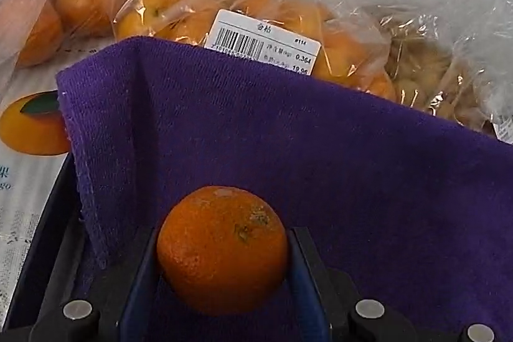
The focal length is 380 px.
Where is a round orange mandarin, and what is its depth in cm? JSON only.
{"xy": [223, 258], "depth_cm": 9.8}
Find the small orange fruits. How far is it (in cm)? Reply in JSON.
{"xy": [98, 0], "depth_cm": 19.8}
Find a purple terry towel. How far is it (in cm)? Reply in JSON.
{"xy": [353, 180], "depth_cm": 17.7}
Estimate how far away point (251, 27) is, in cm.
19.1
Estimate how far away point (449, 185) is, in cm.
18.6
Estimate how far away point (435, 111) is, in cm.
20.0
